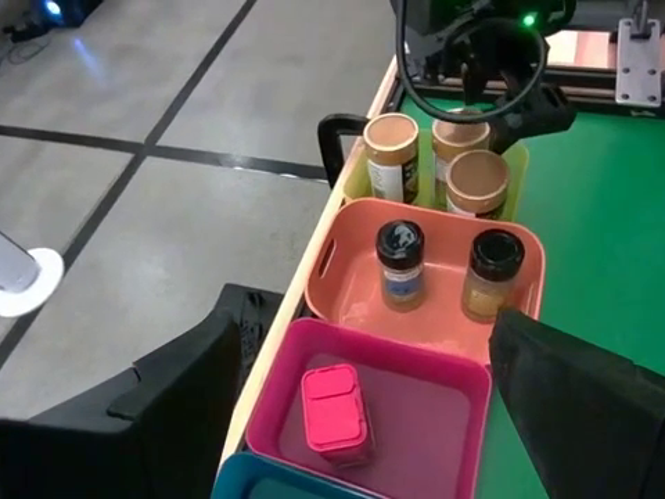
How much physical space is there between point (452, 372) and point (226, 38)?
100.61 inches

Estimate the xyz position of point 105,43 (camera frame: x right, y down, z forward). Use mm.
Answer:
(-1371, -1244, 2671)

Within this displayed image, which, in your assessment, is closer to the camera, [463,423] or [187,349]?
[187,349]

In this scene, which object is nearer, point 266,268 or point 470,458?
point 470,458

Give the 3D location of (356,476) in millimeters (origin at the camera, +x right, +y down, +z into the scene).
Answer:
(22, 205, 403)

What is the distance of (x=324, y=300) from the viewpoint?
0.473 m

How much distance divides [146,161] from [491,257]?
1.946 meters

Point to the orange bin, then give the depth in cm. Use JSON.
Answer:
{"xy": [347, 248], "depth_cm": 50.0}

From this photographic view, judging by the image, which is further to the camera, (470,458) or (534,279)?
(534,279)

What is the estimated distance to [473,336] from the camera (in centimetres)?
45.8

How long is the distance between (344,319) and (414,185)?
179mm

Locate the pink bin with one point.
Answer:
(471, 415)

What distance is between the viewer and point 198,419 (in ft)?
0.250

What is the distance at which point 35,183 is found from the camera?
2052 millimetres

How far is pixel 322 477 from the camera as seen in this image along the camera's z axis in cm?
34.6

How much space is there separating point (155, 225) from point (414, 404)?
159.3 cm

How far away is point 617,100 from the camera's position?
0.583 metres

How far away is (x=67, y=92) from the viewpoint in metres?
2.439

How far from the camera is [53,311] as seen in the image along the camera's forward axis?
1.639 metres
